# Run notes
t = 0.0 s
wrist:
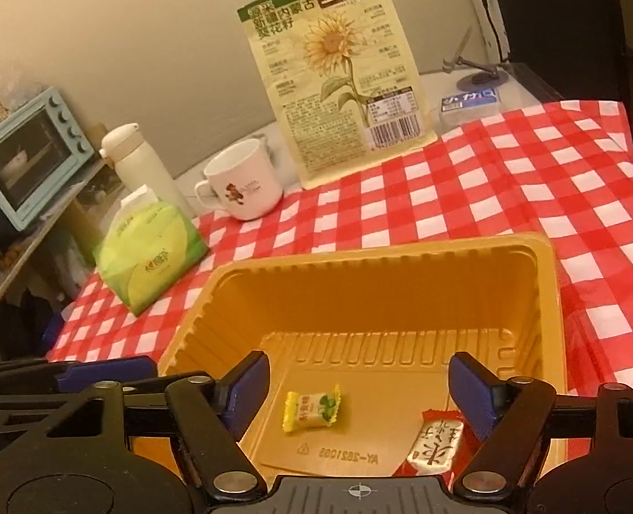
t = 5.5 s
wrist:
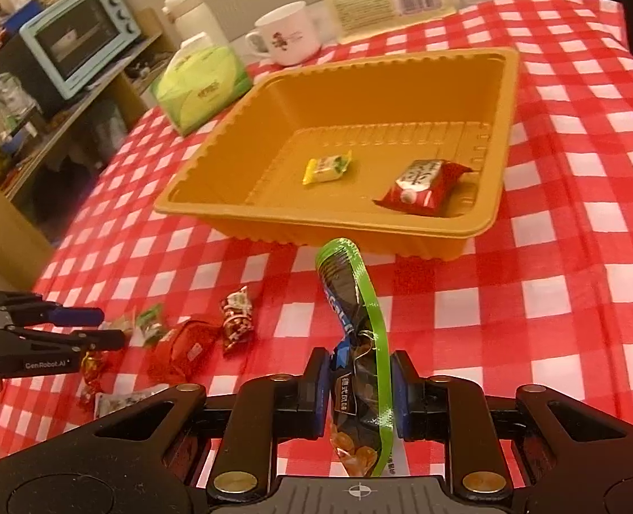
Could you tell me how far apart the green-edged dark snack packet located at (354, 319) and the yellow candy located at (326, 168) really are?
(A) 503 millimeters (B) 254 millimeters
(B)
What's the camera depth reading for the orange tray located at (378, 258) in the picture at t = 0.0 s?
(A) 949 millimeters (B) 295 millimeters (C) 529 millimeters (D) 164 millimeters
(B)
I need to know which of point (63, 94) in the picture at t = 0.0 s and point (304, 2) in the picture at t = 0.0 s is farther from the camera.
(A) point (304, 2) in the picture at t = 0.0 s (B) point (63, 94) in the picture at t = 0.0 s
(B)
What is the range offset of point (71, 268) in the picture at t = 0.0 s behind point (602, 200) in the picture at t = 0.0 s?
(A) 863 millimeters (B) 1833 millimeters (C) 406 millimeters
(A)
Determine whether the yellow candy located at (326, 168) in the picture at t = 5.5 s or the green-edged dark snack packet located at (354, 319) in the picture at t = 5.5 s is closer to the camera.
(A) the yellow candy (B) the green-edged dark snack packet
(B)
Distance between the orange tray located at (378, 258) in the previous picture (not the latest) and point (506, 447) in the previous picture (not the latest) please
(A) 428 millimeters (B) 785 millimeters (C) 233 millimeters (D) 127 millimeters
(C)
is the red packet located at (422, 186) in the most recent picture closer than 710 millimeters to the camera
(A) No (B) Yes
(B)
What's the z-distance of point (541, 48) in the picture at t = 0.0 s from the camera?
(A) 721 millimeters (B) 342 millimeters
(A)
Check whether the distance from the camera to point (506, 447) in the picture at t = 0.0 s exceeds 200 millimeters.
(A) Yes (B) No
(B)
